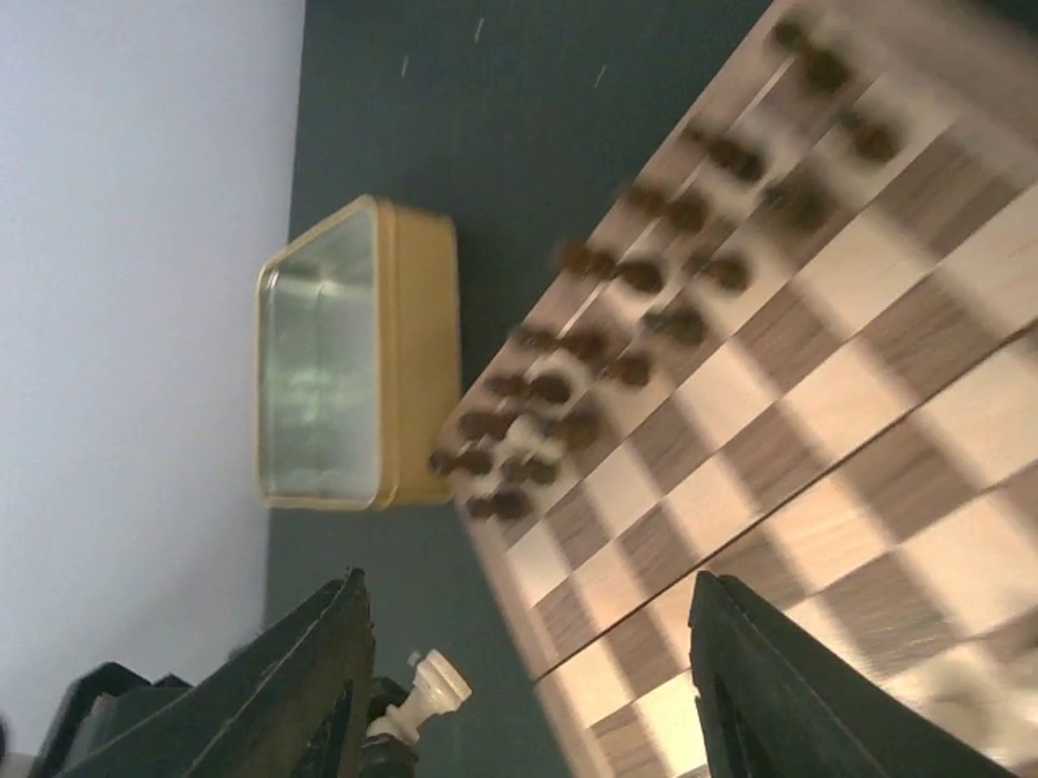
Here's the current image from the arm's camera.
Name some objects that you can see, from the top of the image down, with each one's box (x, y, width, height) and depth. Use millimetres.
wooden chessboard: [467, 0, 571, 778], 204 mm
brown chess piece: [837, 109, 63, 55], 190 mm
brown chess piece: [681, 125, 85, 58], 214 mm
brown chess piece: [762, 180, 70, 53], 208 mm
brown chess piece: [621, 183, 47, 34], 225 mm
brown chess piece: [663, 191, 46, 42], 240 mm
yellow plastic container: [256, 196, 205, 315], 487 mm
brown chess piece: [560, 242, 56, 38], 228 mm
brown chess piece: [701, 251, 50, 42], 223 mm
brown chess piece: [615, 259, 50, 34], 248 mm
brown chess piece: [641, 306, 65, 41], 234 mm
brown chess piece: [558, 329, 50, 34], 271 mm
brown chess piece: [598, 353, 54, 34], 252 mm
brown chess piece: [483, 371, 88, 33], 285 mm
brown chess piece: [457, 410, 60, 31], 288 mm
brown chess piece: [538, 412, 62, 40], 272 mm
brown chess piece: [428, 447, 65, 31], 323 mm
brown chess piece: [501, 455, 57, 31], 283 mm
brown chess piece: [465, 488, 69, 34], 307 mm
white chess piece: [367, 650, 105, 97], 162 mm

